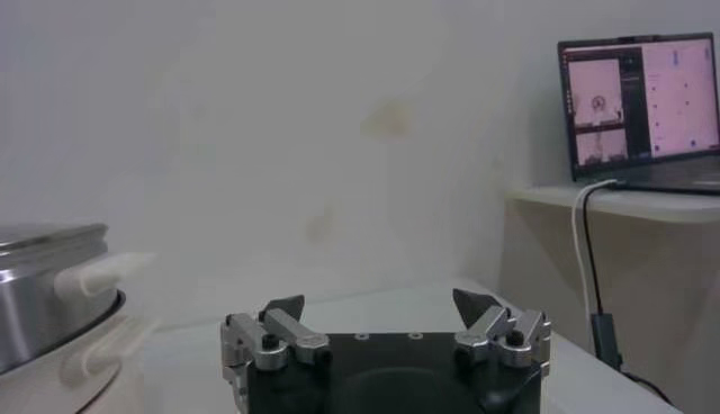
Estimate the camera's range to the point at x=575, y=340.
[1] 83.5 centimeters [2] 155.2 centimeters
1
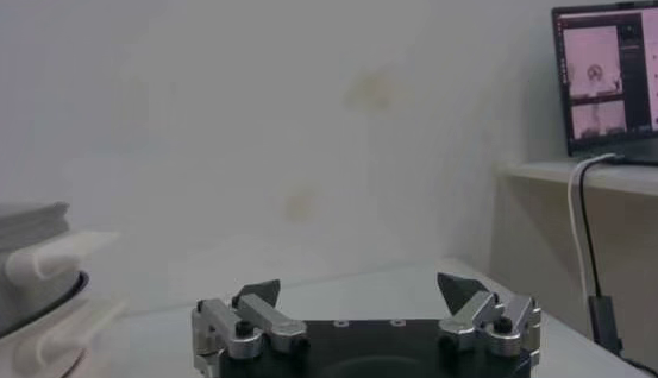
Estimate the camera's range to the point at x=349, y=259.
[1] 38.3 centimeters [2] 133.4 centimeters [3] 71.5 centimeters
3
